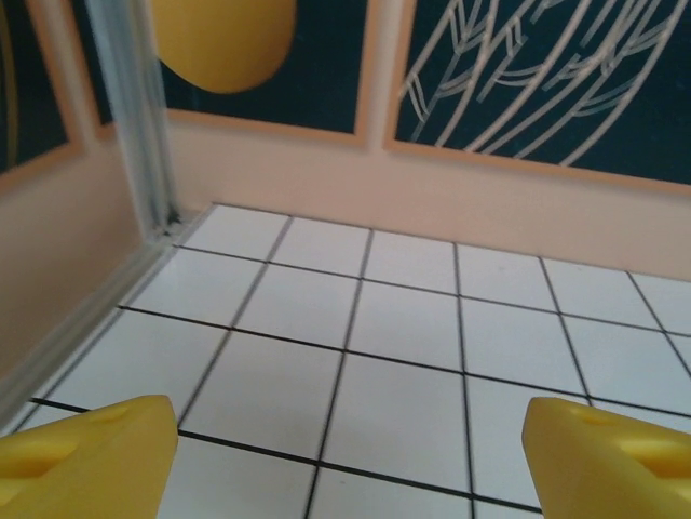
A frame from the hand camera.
**The surface at (x=455, y=150) vs the surface at (x=635, y=364): is the first one farther from the camera?**
yep

**Which is closer to the camera if you compare the surface at (x=205, y=90) and the surface at (x=381, y=21)?**
surface at (x=381, y=21)

**Let me know the depth of the surface at (x=457, y=122). Use cm.**
43.4

**Camera-to-surface at (x=567, y=85) range? Use cm.**
39.7

